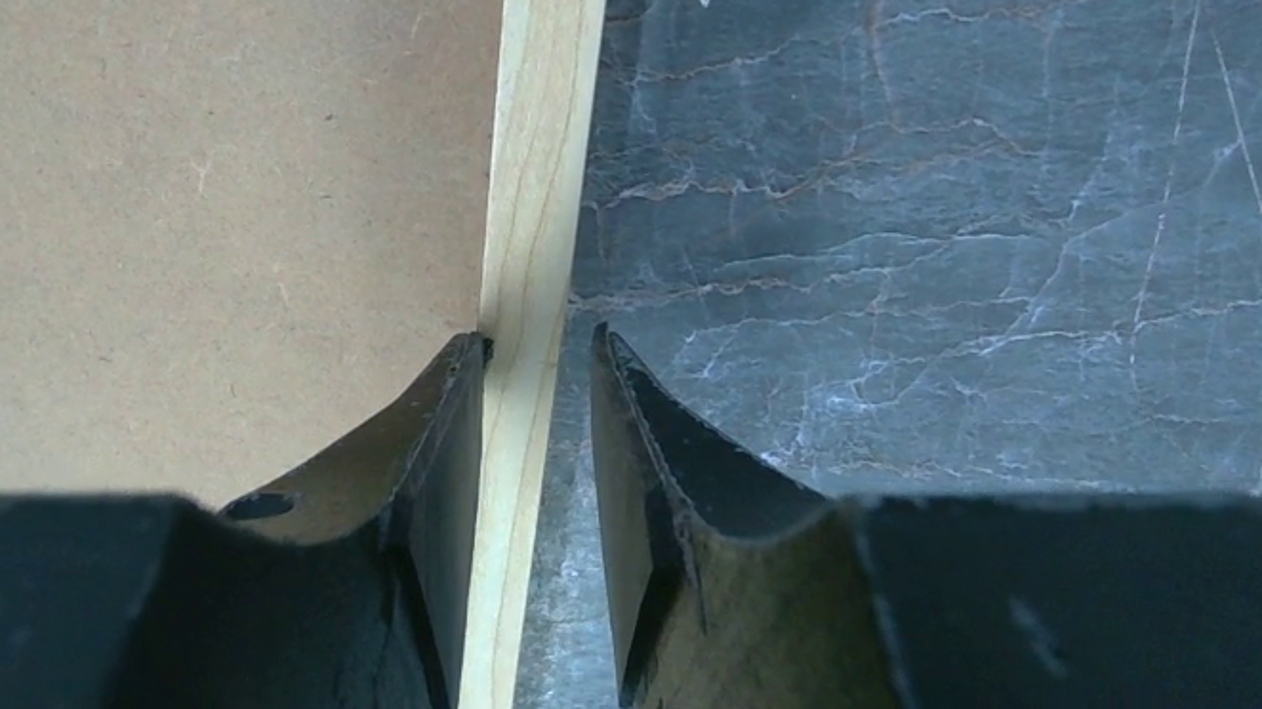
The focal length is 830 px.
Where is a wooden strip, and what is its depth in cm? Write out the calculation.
Location: (534, 252)
Edges: (485, 247), (570, 255)
Span in pixels = √((570 - 485)² + (255 - 247)²) = 85 px
True span ≈ 1.5 cm
Depth = focal length · true span / span in pixels = 830 · 1.5 / 85 = 14.6 cm
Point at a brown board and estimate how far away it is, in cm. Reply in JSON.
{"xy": [119, 14], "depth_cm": 13.8}
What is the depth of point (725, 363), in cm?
16.4
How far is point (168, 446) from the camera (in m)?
0.180
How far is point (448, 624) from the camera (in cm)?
9.6
